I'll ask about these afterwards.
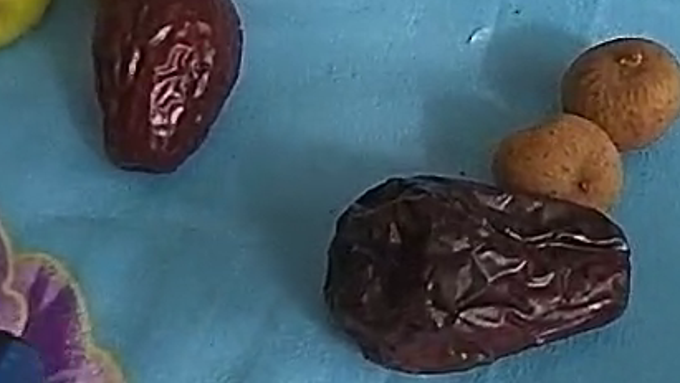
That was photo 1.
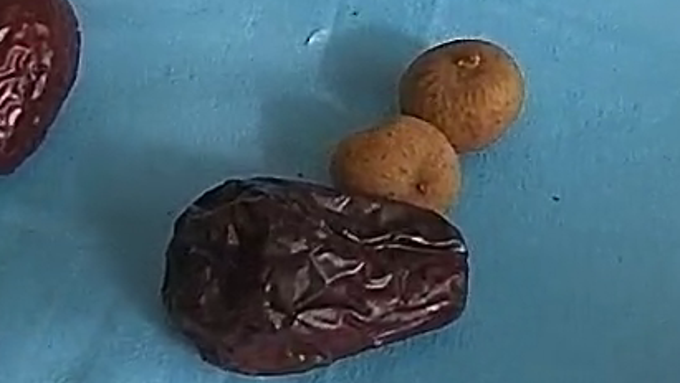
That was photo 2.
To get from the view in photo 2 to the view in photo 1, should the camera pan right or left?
Left.

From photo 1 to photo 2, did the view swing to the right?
Yes.

